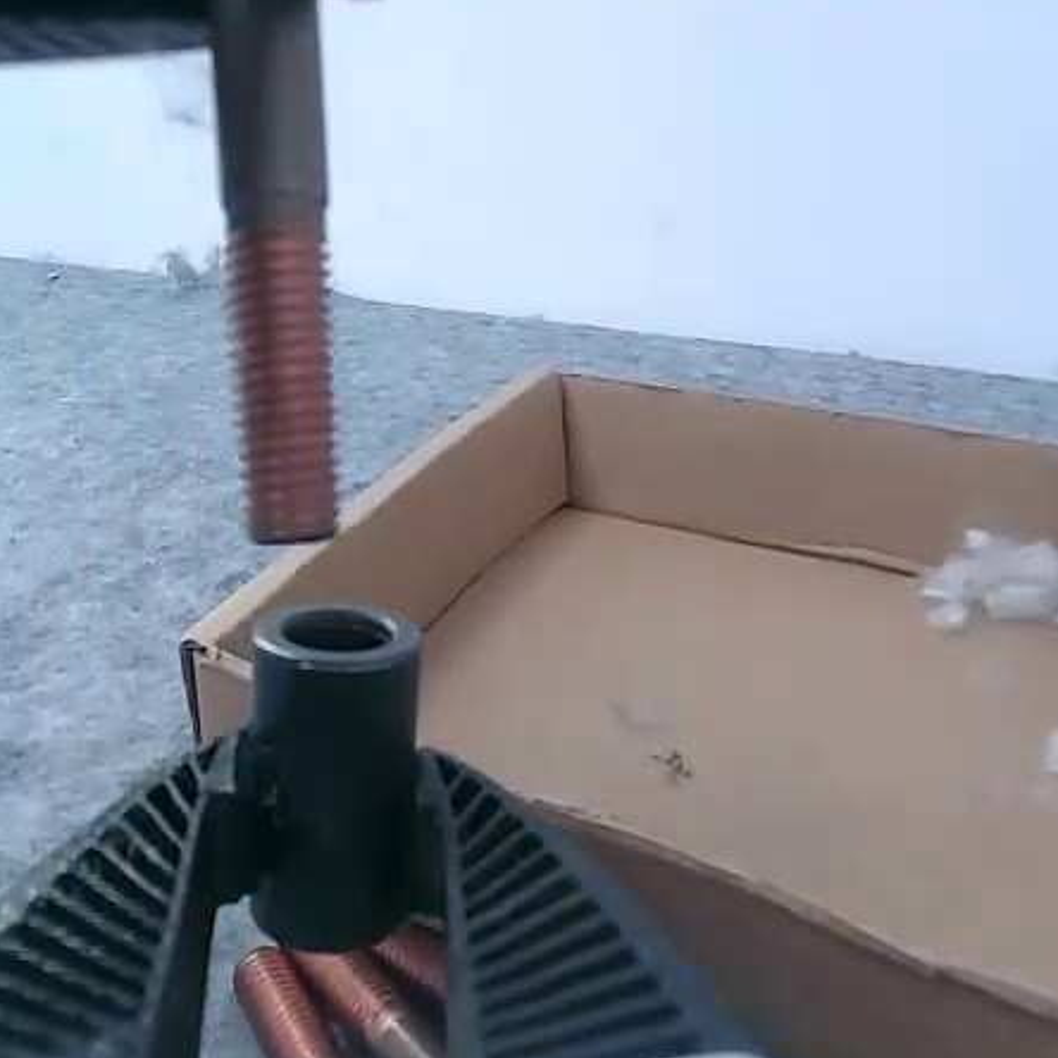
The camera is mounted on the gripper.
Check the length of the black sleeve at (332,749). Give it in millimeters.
Approx. 38 mm
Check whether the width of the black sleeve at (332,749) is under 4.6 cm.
Yes
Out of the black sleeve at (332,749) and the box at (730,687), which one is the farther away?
The box
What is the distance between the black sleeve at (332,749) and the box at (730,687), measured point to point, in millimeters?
Approx. 140 mm
